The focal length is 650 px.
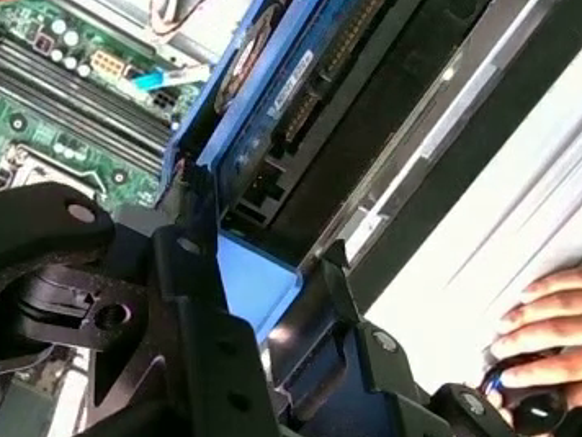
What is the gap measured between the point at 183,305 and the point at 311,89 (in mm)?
61

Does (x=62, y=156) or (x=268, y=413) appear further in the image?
(x=62, y=156)

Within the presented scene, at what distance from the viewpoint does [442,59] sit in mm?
136

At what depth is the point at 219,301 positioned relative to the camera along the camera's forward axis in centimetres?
10.2

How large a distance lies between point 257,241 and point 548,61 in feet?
0.577

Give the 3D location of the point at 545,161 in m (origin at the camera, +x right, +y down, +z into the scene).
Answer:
(0.175, -0.039, 0.478)

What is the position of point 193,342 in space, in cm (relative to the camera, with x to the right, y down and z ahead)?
(-1.3, 1.7, 8.6)

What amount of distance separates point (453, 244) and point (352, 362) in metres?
0.394

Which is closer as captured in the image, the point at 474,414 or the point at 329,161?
the point at 474,414

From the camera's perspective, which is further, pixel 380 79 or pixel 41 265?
pixel 380 79

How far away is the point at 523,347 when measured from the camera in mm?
505

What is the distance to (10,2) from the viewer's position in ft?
1.247

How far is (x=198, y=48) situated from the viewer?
41.0cm

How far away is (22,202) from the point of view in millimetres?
98

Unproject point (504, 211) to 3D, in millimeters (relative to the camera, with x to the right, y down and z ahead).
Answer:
(153, -4, 491)

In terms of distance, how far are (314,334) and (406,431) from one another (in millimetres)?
43

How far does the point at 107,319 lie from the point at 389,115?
0.234 ft

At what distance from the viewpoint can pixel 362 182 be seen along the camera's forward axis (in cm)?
14.4

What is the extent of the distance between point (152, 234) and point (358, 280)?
7.54 inches

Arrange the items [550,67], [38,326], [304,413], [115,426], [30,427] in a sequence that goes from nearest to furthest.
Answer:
[115,426]
[38,326]
[304,413]
[550,67]
[30,427]

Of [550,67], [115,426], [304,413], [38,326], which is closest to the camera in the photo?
[115,426]

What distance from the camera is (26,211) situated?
9.7 cm

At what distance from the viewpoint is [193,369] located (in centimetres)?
8.1
